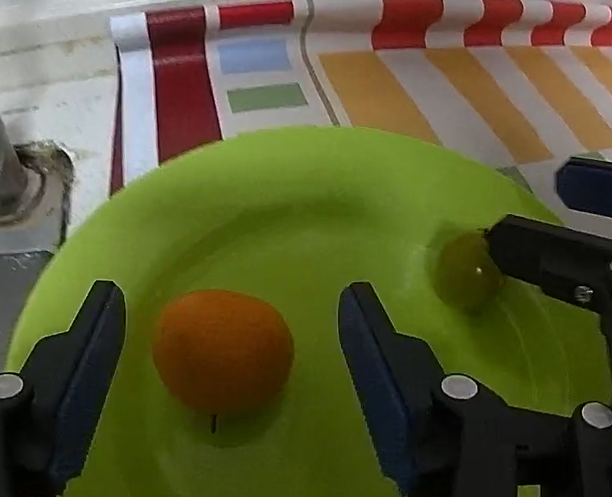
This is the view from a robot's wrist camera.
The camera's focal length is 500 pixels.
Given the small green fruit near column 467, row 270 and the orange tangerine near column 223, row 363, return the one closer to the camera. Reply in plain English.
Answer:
Looks like the orange tangerine.
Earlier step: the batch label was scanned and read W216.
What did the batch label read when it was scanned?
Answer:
W216
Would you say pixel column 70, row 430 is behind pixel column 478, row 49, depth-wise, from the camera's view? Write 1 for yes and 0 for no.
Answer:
0
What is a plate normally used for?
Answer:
It is normally used for holding or serving food.
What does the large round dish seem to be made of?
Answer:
Plastic
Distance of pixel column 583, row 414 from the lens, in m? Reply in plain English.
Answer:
Pixel column 583, row 414 sits about 0.076 m away.
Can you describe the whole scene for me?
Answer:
A bright green plate holds an orange fruit and a smaller greenish round fruit. Black and dark blue gripper fingers reach in on both sides of the orange fruit, and another dark jaw is by the smaller one. Behind the plate is a colourful patterned covering with stripes and blocks of red, orange, white, blue and green.
